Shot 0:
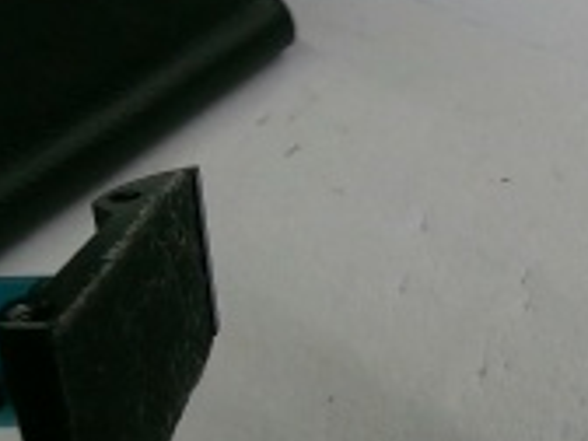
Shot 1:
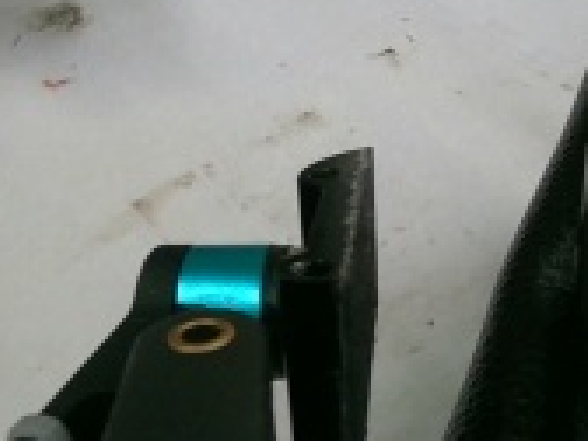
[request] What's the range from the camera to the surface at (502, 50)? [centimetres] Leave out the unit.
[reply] 30.4
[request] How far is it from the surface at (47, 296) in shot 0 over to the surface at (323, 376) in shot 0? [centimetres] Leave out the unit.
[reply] 9.0
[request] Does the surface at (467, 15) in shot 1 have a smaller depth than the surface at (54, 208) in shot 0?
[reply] No
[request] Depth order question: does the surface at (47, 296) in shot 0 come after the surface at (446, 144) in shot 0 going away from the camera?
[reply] No
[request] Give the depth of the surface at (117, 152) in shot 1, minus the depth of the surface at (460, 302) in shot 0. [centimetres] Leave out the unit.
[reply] 12.6
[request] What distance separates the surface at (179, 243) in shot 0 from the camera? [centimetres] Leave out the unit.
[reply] 10.5
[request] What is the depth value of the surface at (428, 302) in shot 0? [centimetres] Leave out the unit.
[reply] 17.0
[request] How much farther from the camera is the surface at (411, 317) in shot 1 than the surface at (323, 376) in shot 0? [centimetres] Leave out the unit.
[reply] 5.6
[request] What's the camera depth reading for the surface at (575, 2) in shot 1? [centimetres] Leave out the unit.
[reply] 32.2
